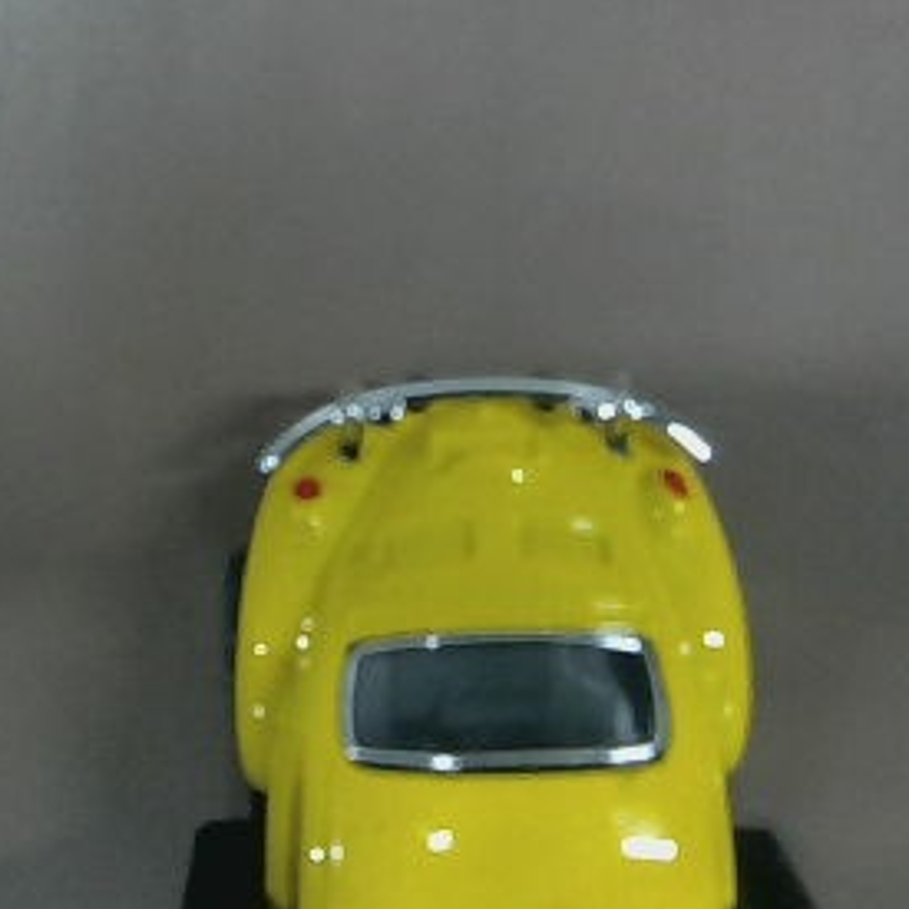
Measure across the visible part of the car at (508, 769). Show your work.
Real span ~ 4.2 cm
Edges: (244, 763), (729, 775)
Span in the image = sqrt((729 - 244)**2 + (775 - 763)**2) = 485 px
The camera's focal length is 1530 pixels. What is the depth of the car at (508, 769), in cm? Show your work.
Distance from the camera = focal length * real span / span in the image = 1530 * 4.2 / 485 = 13.2 cm
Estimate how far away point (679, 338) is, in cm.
15.1
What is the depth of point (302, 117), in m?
0.150
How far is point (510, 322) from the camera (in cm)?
15.2
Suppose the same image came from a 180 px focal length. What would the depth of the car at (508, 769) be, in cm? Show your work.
Distance from the camera = focal length * real span / span in the image = 180 * 4.2 / 485 = 1.6 cm
